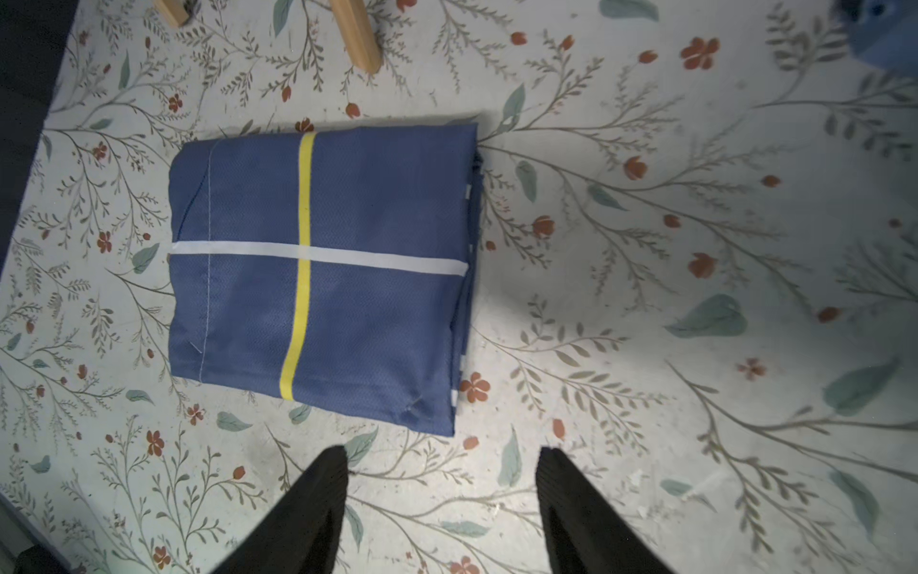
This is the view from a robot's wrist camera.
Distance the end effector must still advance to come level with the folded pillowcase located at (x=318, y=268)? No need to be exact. ~12 centimetres
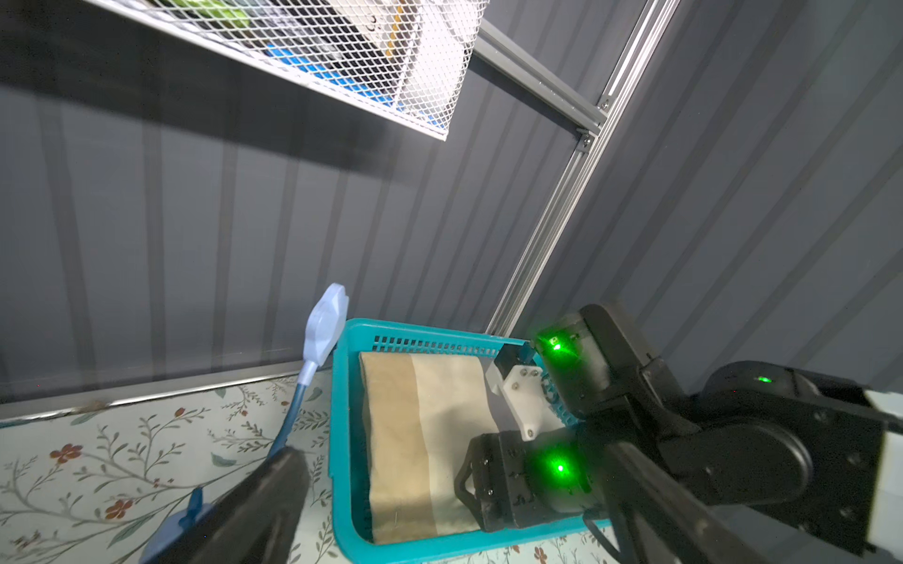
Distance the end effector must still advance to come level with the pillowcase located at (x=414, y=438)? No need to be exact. ~17 centimetres
